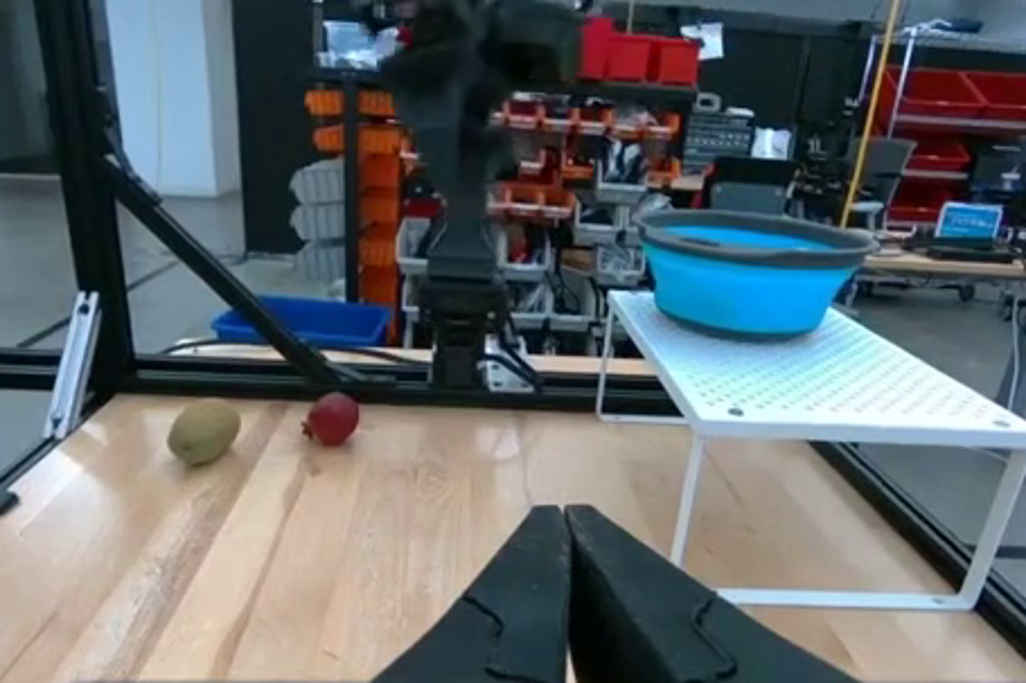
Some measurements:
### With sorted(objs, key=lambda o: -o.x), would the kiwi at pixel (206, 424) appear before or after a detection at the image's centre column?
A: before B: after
B

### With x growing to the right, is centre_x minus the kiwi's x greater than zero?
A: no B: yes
B

